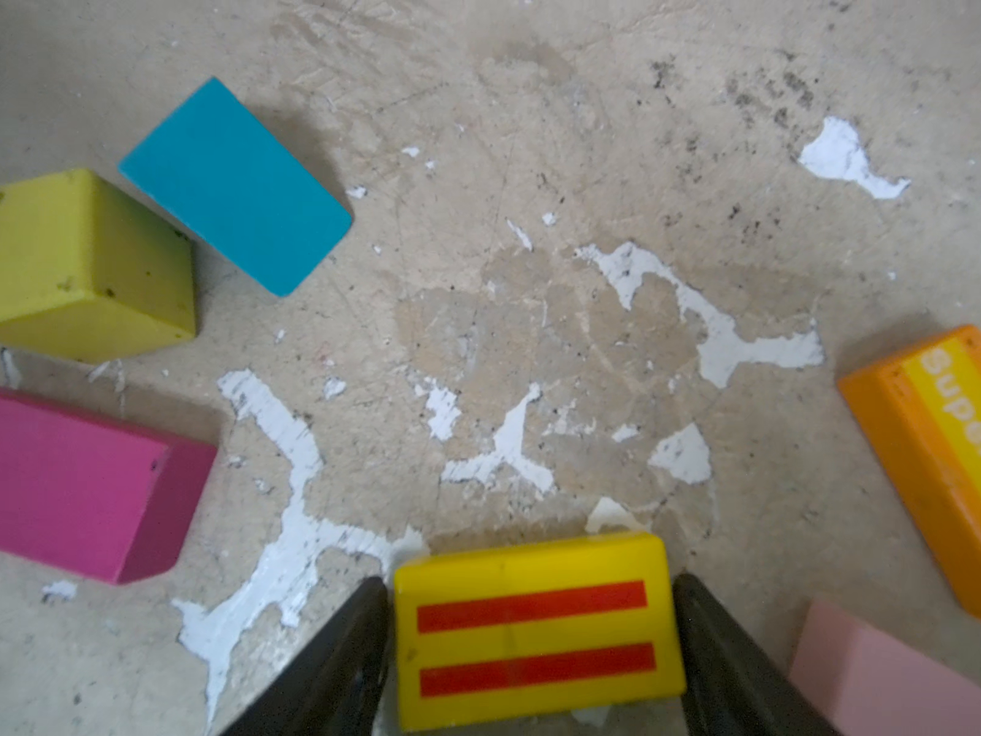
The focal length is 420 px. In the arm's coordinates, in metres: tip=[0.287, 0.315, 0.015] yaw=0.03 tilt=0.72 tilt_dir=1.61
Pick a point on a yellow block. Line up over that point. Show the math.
Yellow block: at (534, 630)
Spot straight below the gripper: (522, 602)
Error right in the image ≈ 0.002 m
Error up in the image ≈ -0.002 m
Image right, in the arm's axes = (cos(yaw), sin(yaw)) = (cos(0.03), sin(0.03)) = (1.000, 0.030)
Image up, in the arm's axes = (-sin(yaw), cos(yaw)) = (-0.030, 1.000)
Move = error right · image right + error up · image up = 0.002 · (1.000, 0.030) + (-0.002) · (-0.030, 1.000) = (0.002, -0.002) m
Goal = tip + move = (0.287, 0.315) + (0.002, -0.002) = (0.289, 0.313) m
Length of the move = √(0.002² + (-0.002)²) = 0.003 m
Lined up before the move (within 0.02 m)? 0.003 < 0.02, so yes
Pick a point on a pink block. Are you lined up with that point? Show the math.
Pink block: at (72, 489)
Spot straight below the gripper: (522, 602)
Error right in the image ≈ -0.098 m
Error up in the image ≈ 0.023 m
Image right, in the arm's axes = (cos(yaw), sin(yaw)) = (cos(0.03), sin(0.03)) = (1.000, 0.030)
Image up, in the arm's axes = (-sin(yaw), cos(yaw)) = (-0.030, 1.000)
Move = error right · image right + error up · image up = -0.098 · (1.000, 0.030) + 0.023 · (-0.030, 1.000) = (-0.099, 0.020) m
Goal = tip + move = (0.287, 0.315) + (-0.099, 0.020) = (0.188, 0.335) m
Length of the move = √((-0.099)² + 0.020²) = 0.101 m
Lined up (within 0.02 m)? 0.101 ≥ 0.02, so no
